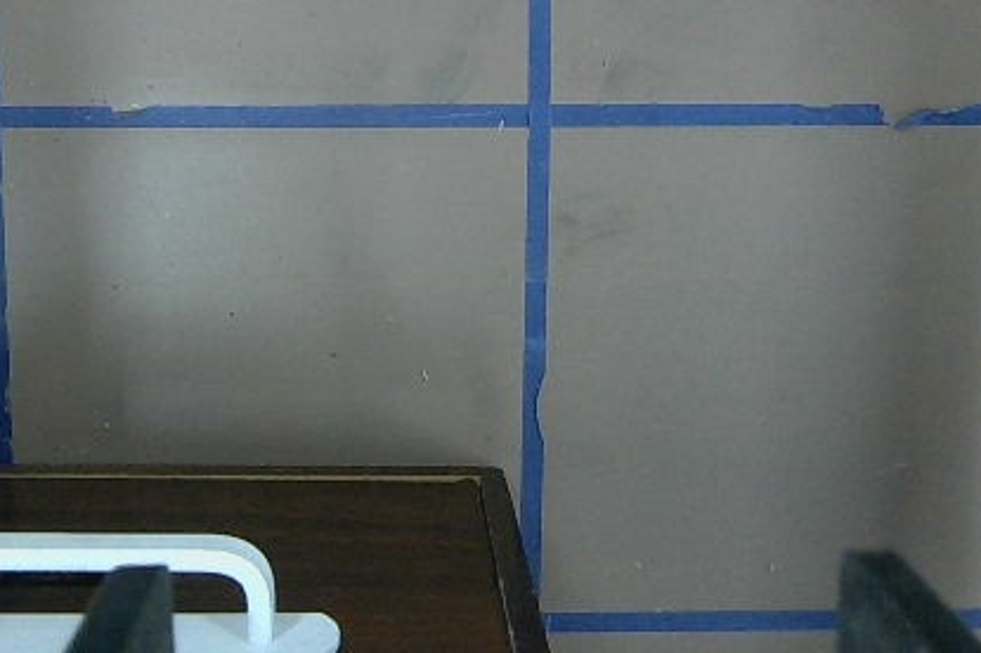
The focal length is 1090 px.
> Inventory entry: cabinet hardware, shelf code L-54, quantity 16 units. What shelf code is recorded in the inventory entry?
The recorded shelf code is L-54.
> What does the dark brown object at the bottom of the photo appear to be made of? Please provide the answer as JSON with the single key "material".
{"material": "wood"}
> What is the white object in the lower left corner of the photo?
A white handle
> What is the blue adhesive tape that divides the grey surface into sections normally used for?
It is normally used for masking or marking out areas on a surface.
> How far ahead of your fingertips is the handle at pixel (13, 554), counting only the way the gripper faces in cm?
18.5 cm
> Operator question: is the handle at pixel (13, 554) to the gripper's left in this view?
yes
